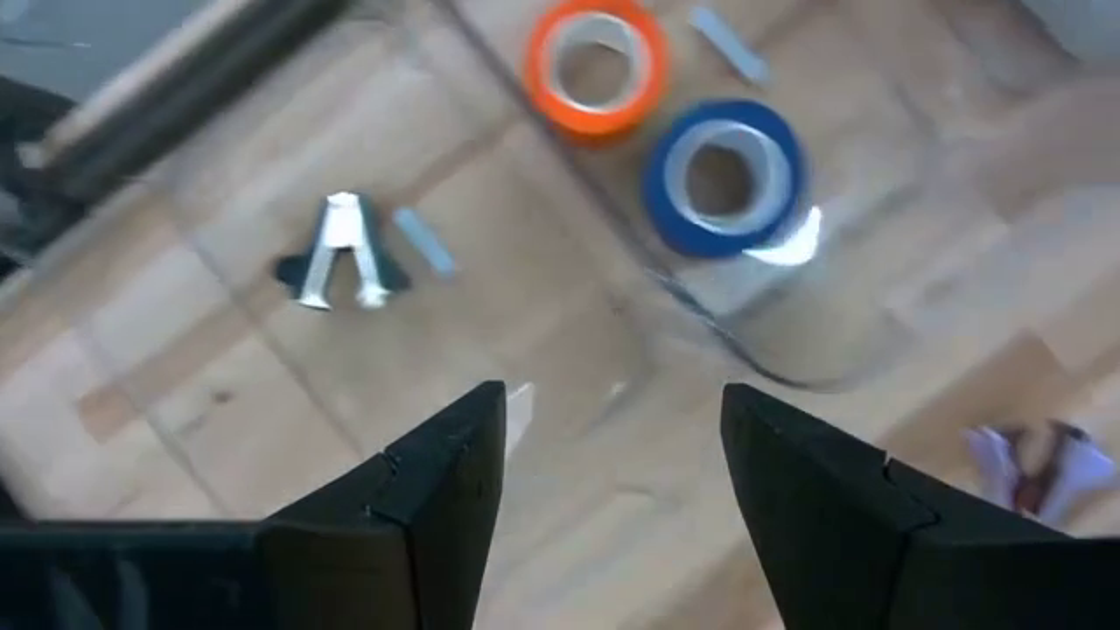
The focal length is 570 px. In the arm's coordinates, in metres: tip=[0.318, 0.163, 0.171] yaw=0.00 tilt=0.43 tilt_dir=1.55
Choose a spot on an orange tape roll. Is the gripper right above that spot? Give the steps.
Orange tape roll: pixel (573, 28)
Where the gripper would land: (584, 389)
Gap right in the picture ≈ -0.005 m
Gap up in the picture ≈ 0.155 m
Picture right, in the arm's axes = (cos(yaw), sin(yaw)) = (cos(0.00), sin(0.00)) = (1.000, 0.000)
Picture up, in the arm's axes = (-sin(yaw), cos(yaw)) = (0.000, 1.000)
Move = gap right * picture right + gap up * picture up = -0.005 * (1.000, 0.000) + 0.155 * (0.000, 1.000) = (-0.005, 0.155) m
Target = tip + move = (0.318, 0.163) + (-0.005, 0.155) = (0.313, 0.318) m
Length of the move = sqrt((-0.005)^2 + 0.155^2) = 0.155 m
Lined up (within 0.02 m)? 0.155 >= 0.02, so no
